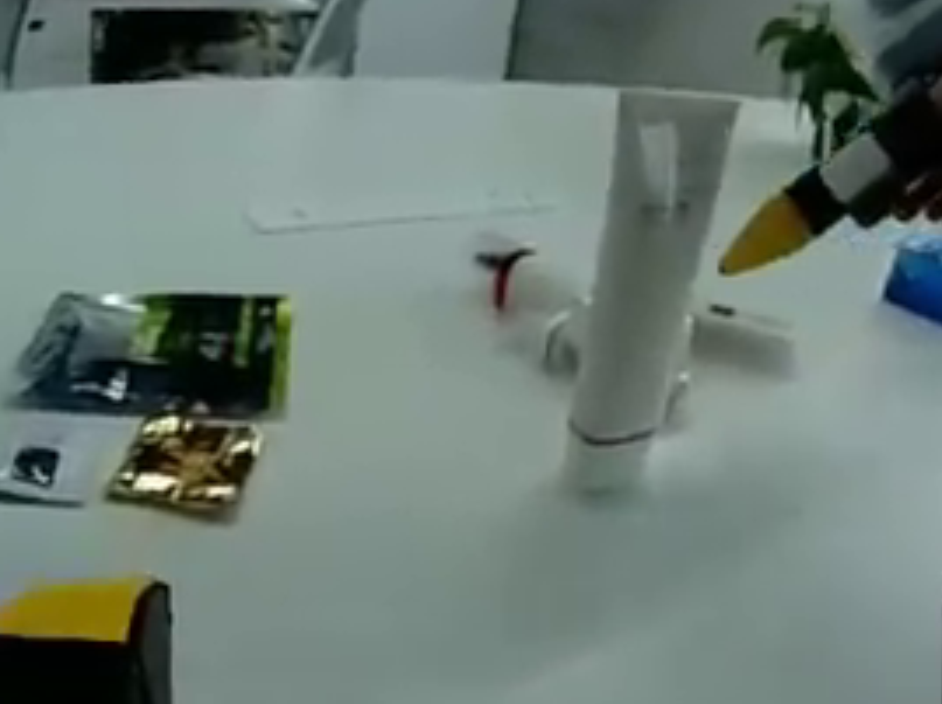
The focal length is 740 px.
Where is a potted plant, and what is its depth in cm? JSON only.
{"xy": [835, 92], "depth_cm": 102.3}
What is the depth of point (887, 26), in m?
0.330
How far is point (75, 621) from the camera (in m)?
0.077
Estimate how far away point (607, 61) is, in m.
3.706
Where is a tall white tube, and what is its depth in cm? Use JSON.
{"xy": [670, 145], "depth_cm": 28.0}
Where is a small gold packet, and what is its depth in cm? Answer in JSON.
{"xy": [187, 460], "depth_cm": 29.9}
